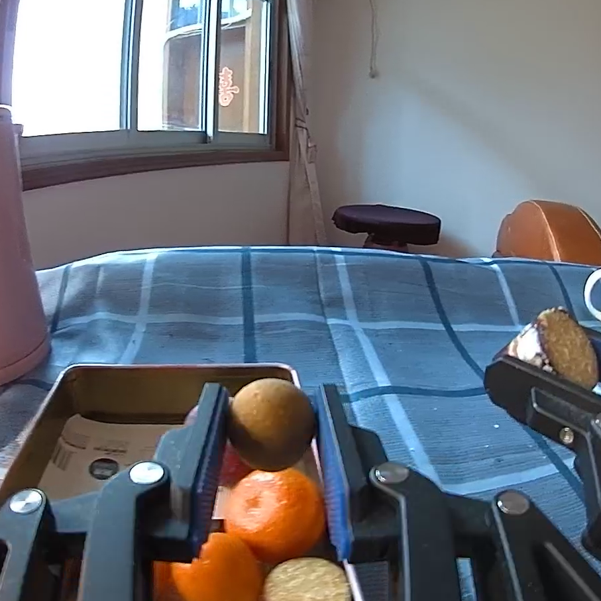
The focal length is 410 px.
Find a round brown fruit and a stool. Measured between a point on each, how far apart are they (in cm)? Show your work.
Round brown fruit: at (272, 415), depth ≈ 10.5 cm
Stool: at (389, 227), depth ≈ 202.6 cm
Difference across the image ≈ 72.8 cm
Depth difference = 202.6 - 10.5 = 192.1 cm
Straight-line distance = sqrt(difference across the image^2 + depth difference^2) = sqrt(72.8^2 + 192.1^2) = 205.4 cm
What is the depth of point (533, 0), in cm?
159.7
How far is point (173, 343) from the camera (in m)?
0.359
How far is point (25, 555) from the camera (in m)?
0.051
